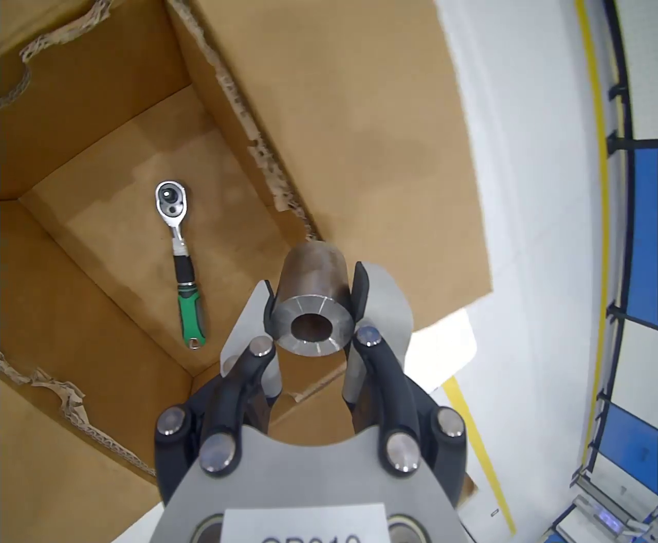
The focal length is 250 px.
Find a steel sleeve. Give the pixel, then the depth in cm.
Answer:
(311, 308), 10.3 cm

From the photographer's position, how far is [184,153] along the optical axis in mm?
262

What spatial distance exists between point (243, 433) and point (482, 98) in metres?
1.535

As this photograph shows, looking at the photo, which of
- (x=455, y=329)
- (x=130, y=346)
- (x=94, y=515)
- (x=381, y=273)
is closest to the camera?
(x=381, y=273)

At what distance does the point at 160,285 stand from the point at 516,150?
1661 mm

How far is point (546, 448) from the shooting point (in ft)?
7.857

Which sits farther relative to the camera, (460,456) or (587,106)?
(587,106)

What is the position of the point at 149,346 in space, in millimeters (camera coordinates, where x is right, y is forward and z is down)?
(-219, 303, 93)

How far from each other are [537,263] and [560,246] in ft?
0.748

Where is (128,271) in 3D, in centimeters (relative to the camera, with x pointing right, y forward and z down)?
(-22.9, 28.0, 0.0)

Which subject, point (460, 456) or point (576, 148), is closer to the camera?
point (460, 456)

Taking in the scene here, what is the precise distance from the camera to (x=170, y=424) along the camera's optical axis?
68 mm

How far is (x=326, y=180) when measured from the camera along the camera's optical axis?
17.0 centimetres

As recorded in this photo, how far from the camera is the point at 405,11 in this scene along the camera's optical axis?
143 millimetres

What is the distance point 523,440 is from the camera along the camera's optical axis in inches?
84.18

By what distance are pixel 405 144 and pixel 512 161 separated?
4.962ft

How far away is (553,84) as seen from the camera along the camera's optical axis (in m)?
1.199

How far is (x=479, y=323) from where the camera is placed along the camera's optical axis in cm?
150.0
